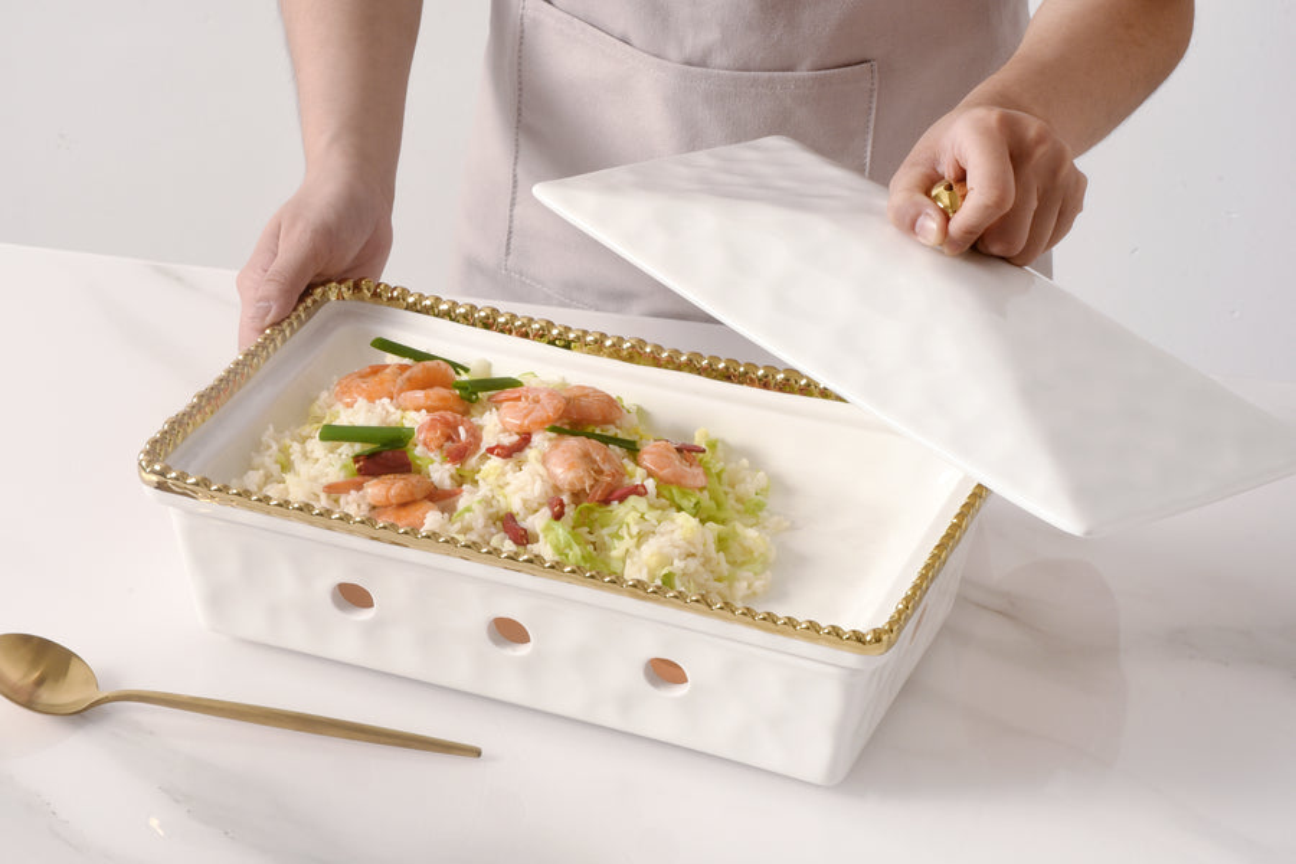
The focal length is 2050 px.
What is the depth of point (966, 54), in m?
1.214
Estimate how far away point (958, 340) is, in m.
0.836
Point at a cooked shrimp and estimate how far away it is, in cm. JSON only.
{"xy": [583, 467], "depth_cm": 93.9}
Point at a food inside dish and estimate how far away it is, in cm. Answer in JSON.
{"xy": [526, 473], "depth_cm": 94.1}
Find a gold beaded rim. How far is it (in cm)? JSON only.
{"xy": [496, 556], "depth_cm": 86.3}
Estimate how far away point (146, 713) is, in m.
0.904
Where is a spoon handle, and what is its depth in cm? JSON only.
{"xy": [288, 722], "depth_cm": 89.1}
